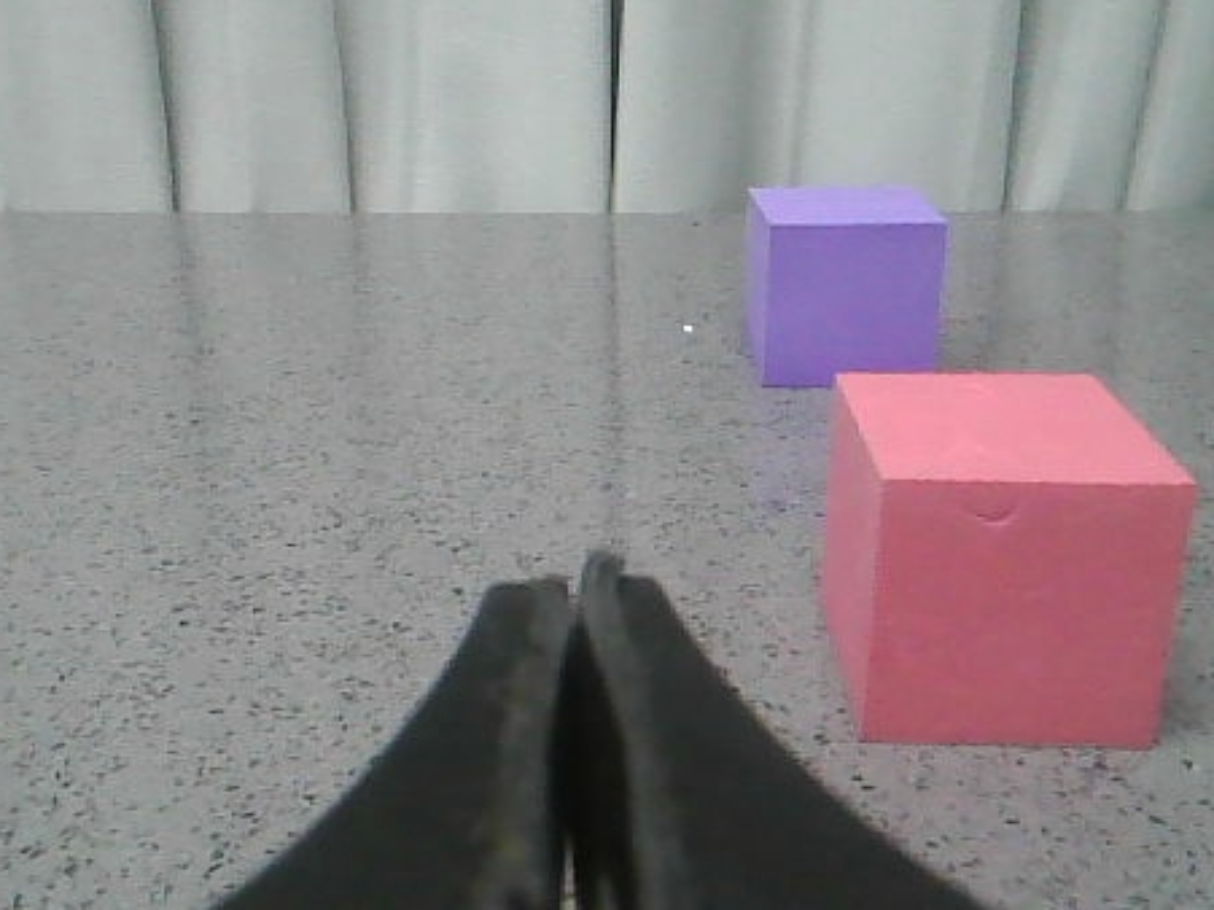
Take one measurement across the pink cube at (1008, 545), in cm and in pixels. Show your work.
Physical size ~ 8.3 cm
Endpoints: (1005, 745), (1011, 373)
Apparent size = sqrt((1011 - 1005)**2 + (745 - 373)**2) = 372 px
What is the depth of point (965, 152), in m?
0.71
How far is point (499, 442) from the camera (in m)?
0.43
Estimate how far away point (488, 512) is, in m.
0.38
